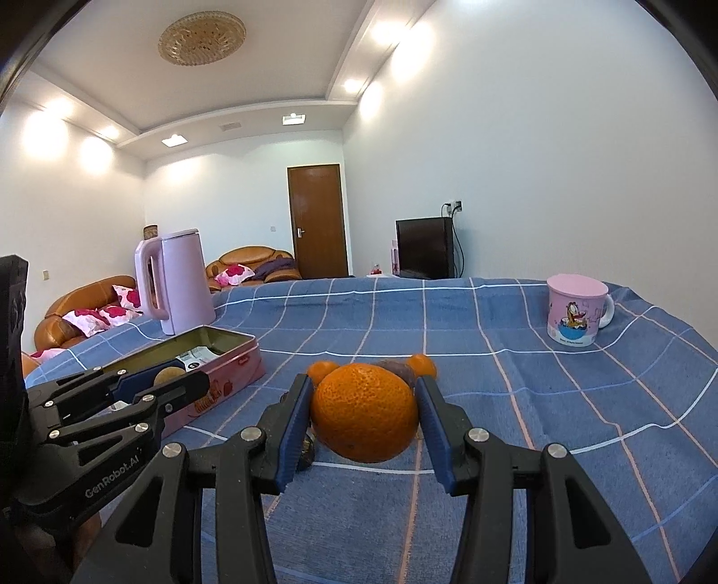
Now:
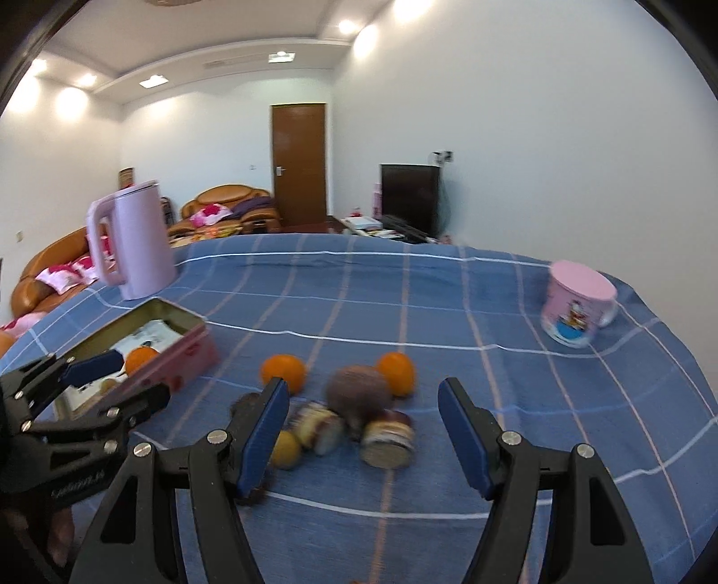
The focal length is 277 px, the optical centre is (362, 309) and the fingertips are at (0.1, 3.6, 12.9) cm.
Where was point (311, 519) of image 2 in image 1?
[345, 498]
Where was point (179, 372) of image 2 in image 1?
[230, 378]
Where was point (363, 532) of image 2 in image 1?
[396, 507]
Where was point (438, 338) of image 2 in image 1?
[455, 349]
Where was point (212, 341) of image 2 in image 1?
[260, 356]
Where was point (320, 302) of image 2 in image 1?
[352, 332]
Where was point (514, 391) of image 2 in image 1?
[524, 379]
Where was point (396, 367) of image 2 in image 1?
[420, 365]
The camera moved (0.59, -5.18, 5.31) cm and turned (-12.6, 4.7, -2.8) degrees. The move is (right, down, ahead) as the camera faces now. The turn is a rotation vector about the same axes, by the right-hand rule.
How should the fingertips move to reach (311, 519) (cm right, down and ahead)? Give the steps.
In image 1: (345, 498)
Lens distortion: too large to triangulate
Depth ≈ 13.3 cm
Right of the camera ≈ -3.1 cm
Down from the camera ≈ 13.1 cm
From the fingertips = (right, down, depth) − fingertips = (-3.1, 13.1, 13.3) − (0.1, 3.6, 12.9) = (-3.2, 9.5, 0.4) cm
Is that point where the fingertips would close? no
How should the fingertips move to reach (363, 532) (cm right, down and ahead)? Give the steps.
In image 1: (396, 507)
Lens distortion: too large to triangulate
Depth ≈ 12.6 cm
Right of the camera ≈ 0.1 cm
Down from the camera ≈ 13.4 cm
From the fingertips = (right, down, depth) − fingertips = (0.1, 13.4, 12.6) − (0.1, 3.6, 12.9) = (0.0, 9.8, -0.3) cm
Is that point where the fingertips would close? no
